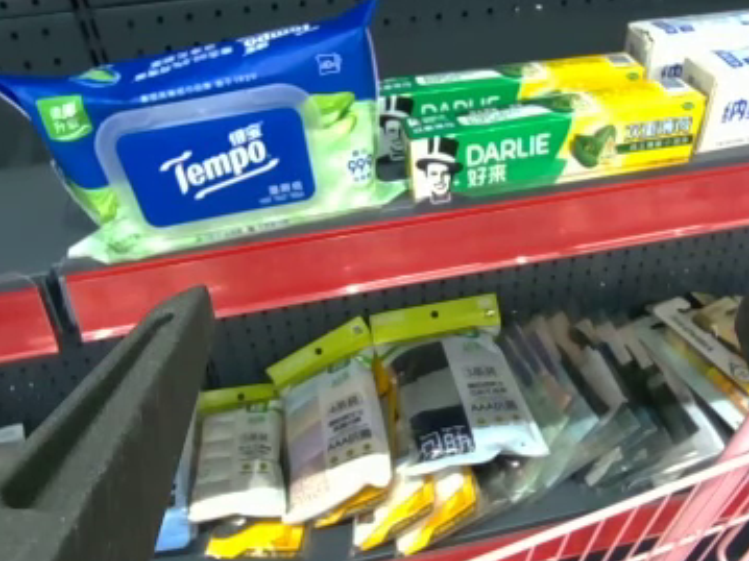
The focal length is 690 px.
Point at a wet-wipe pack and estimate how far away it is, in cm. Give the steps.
Location: (209, 138)
Edges: (56, 167), (376, 104)
Apparent size = sqrt((376 - 56)^2 + (167 - 104)^2) = 326 px
Actual size: about 17.5 cm
Distance from the camera = focal length * actual size / apparent size = 690 * 17.5 / 326 = 37.0 cm
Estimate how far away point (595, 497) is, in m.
0.808
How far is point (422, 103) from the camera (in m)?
0.437
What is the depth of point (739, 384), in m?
0.837
